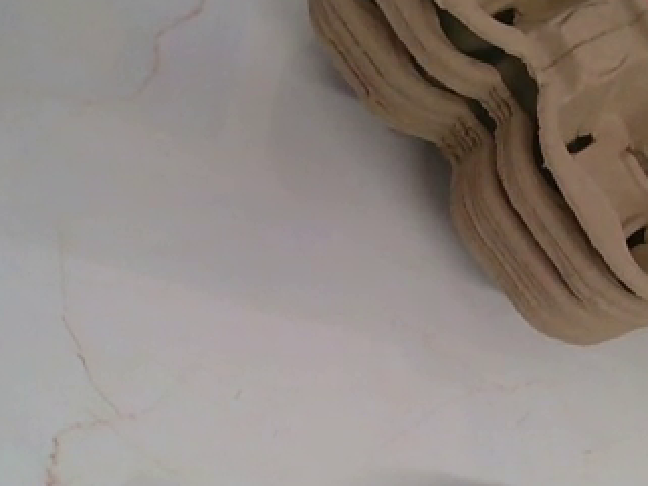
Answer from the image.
- Compare the depth of point <529, 67> and point <364, 232>. Which is farther?
- point <364, 232>
- Depth of point <194, 184> from the viewer (centimetres)?
- roughly 36.0 cm
- Quick one: depth of point <13, 265> (centimetres)?
- roughly 33.3 cm
- Camera-to-point <443, 398> range (centimetres)?
- roughly 35.4 cm
